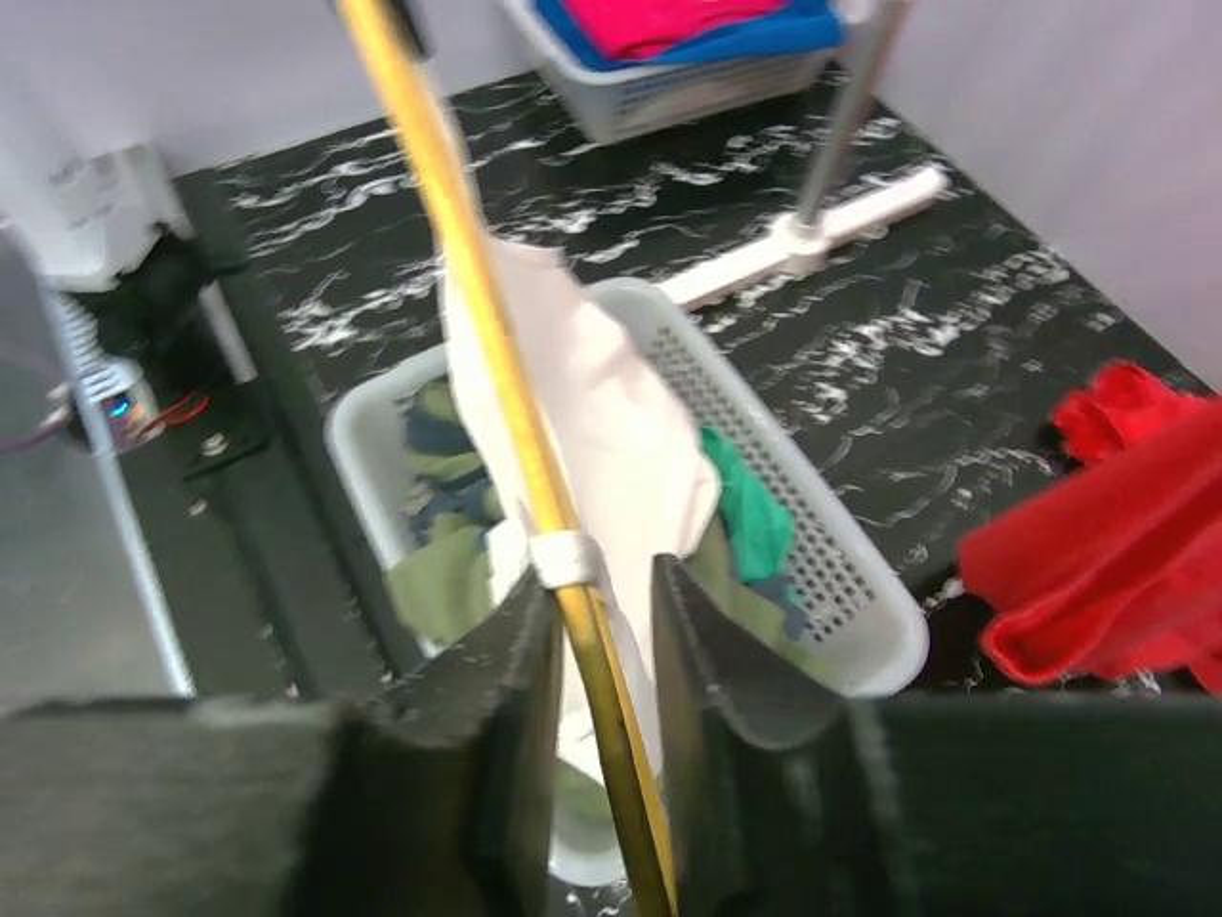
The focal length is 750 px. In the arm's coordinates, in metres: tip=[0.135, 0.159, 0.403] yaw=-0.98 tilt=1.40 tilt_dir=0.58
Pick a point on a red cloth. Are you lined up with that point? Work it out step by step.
Red cloth: pixel (1096, 574)
Going straight down, the gripper lands at: (584, 796)
Offset right in the image ≈ 0.253 m
Offset up in the image ≈ 0.079 m
Image right, in the arm's axes = (cos(yaw), sin(yaw)) = (cos(-0.98), sin(-0.98)) = (0.557, -0.830)
Image up, in the arm's axes = (-sin(yaw), cos(yaw)) = (0.830, 0.557)
Move = offset right × image right + offset up × image up = 0.253 × (0.557, -0.830) + 0.079 × (0.830, 0.557) = (0.206, -0.166) m
New position = tip + move = (0.135, 0.159) + (0.206, -0.166) = (0.341, -0.007) m
Distance to move = √(0.206² + (-0.166)²) = 0.265 m
Lined up (within 0.02 m)? 0.265 ≥ 0.02, so no
